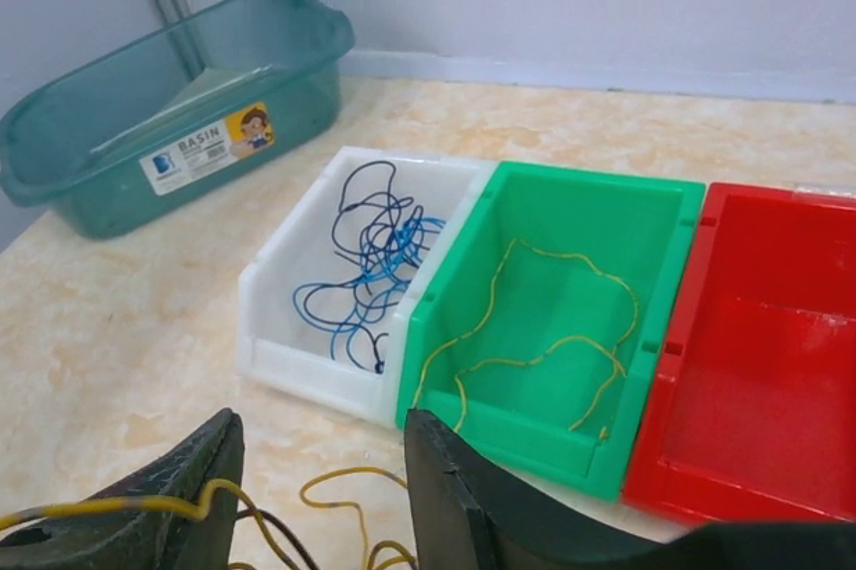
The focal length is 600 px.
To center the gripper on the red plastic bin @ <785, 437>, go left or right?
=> Right
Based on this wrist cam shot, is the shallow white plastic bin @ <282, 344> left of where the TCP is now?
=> Yes
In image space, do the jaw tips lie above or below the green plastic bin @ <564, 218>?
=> Below
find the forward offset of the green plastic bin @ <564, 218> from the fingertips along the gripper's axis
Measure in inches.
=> Approx. 8.9 inches
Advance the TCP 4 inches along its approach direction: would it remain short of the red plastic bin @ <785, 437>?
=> No
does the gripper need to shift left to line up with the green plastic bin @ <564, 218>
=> No
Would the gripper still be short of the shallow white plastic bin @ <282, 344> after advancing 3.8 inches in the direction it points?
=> Yes
